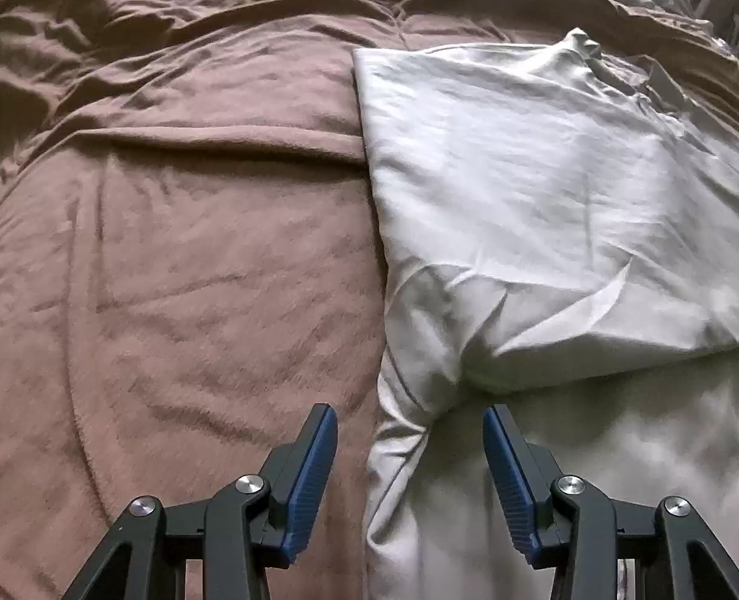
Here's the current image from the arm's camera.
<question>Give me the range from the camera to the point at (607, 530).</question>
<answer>The camera sees the point at (607, 530) at a depth of 5.2 cm.</answer>
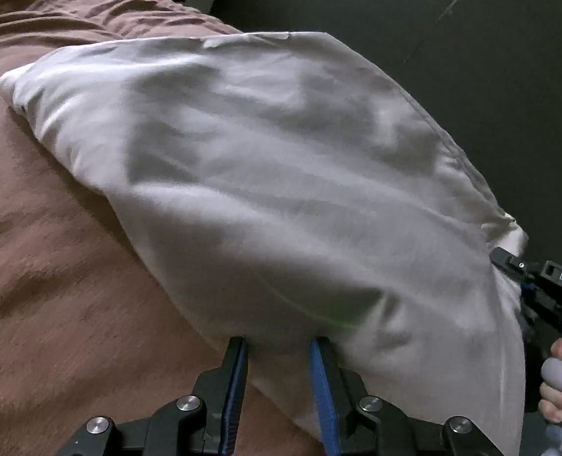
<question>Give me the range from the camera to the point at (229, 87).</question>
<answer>The camera sees the point at (229, 87) at a depth of 15.7 cm.</answer>
